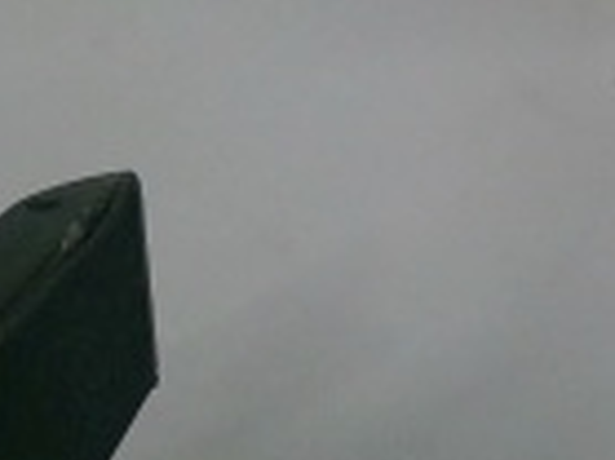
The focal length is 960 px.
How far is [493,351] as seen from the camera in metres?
0.169

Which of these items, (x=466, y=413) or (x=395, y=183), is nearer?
(x=466, y=413)

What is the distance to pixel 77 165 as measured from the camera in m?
0.205

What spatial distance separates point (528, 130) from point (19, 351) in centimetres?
14.0

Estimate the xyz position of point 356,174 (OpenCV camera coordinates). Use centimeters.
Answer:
(1.0, -1.1, 19.4)

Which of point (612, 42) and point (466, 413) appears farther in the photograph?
point (612, 42)

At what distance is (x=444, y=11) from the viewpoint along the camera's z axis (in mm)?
218

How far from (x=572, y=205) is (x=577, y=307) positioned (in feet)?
0.074

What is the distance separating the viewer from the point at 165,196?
19.7cm

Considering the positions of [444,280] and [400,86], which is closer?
[444,280]

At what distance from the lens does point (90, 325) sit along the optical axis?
0.089 metres

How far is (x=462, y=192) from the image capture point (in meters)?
0.189

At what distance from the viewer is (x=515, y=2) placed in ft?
0.710

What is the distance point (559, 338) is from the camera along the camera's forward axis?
6.64 inches

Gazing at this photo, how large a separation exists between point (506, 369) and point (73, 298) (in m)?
0.100

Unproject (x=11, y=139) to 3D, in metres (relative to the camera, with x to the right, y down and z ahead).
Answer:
(-0.061, -0.019, 0.211)

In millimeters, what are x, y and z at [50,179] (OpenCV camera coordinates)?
(-51, -11, 204)

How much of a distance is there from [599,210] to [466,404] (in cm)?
4.8

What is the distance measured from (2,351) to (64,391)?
1.1 cm

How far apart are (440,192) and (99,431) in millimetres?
111

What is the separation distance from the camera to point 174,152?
0.204m
